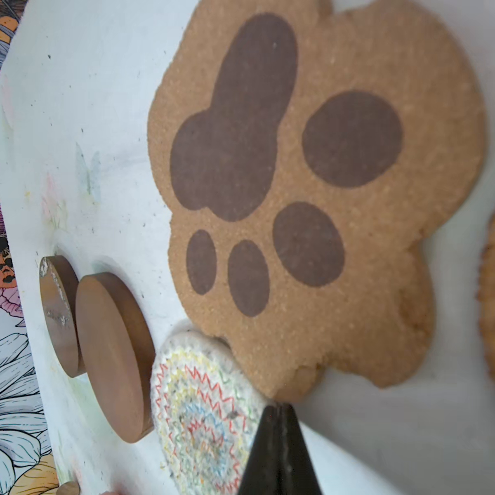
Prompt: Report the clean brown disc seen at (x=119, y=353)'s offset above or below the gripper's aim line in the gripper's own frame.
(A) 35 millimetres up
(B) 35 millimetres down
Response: B

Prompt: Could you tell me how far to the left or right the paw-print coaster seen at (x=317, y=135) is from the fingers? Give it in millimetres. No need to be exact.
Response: 11 millimetres right.

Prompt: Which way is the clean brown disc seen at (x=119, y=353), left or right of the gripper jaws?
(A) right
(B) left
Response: B

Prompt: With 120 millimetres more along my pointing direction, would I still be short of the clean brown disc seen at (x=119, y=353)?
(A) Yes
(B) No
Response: B

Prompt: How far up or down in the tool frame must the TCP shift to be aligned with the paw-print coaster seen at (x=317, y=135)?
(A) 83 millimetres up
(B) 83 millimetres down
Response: A

